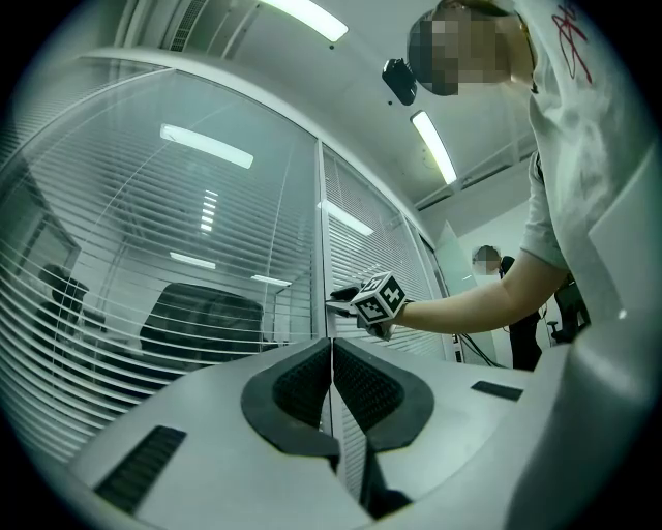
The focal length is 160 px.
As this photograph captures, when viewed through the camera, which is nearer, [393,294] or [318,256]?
[393,294]

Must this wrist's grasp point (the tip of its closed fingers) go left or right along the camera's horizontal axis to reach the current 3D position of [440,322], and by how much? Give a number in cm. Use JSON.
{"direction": "right", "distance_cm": 19.6}

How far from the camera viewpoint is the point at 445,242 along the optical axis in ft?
7.872

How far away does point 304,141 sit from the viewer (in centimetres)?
81.3

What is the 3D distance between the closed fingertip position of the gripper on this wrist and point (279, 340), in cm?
29.4

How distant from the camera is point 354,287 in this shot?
0.407 meters

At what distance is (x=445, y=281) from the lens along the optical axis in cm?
215.7

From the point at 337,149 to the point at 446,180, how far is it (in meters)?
1.562

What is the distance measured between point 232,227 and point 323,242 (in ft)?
0.918

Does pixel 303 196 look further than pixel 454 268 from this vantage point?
No

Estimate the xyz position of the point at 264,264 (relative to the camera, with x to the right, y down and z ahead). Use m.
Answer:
(-0.172, 0.002, 0.387)

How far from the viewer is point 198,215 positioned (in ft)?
0.986

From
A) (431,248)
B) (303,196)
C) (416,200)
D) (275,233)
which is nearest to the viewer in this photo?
(275,233)

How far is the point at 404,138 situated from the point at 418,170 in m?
0.695

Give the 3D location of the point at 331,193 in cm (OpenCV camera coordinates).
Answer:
(0.4, -35.7, 74.5)

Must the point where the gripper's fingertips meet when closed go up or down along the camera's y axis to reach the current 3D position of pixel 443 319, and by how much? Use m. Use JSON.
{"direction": "down", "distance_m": 0.049}

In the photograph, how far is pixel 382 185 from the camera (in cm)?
152.8

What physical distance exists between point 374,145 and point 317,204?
2.236 m

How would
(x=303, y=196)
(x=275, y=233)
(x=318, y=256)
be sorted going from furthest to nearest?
(x=303, y=196) > (x=318, y=256) > (x=275, y=233)

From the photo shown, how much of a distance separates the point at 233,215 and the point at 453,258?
2.934 metres

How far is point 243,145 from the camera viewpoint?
47.3 centimetres

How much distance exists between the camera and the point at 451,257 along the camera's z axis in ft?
7.320

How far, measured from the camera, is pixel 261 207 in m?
0.440

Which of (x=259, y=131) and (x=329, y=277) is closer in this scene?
(x=329, y=277)

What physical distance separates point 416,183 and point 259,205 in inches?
125.69

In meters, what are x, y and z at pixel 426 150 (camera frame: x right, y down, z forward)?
(1.585, -1.875, 2.003)

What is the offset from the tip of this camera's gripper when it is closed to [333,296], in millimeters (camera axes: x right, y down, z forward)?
(0, 40, 327)
